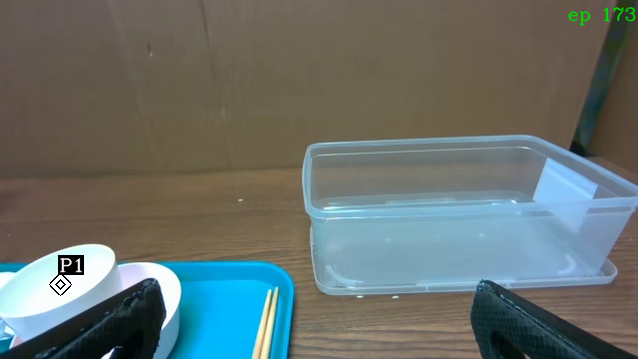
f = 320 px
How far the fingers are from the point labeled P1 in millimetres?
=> about 244 mm
